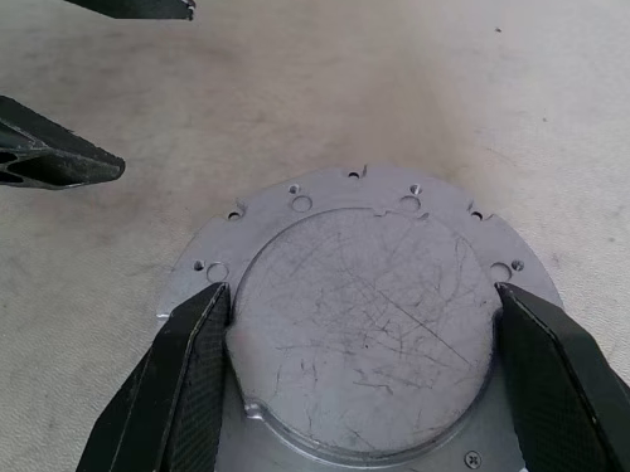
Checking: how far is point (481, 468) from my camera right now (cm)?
It's roughly 8.8 cm from the lens.
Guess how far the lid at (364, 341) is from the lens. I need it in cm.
Maybe 9.5 cm.
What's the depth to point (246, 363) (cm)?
I'd say 9.4 cm.
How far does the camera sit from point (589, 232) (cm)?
It's 16.9 cm away.
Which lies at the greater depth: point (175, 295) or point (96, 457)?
Point (175, 295) lies farther out.
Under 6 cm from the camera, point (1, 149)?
no
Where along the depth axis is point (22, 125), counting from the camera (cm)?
Its depth is about 10.9 cm.
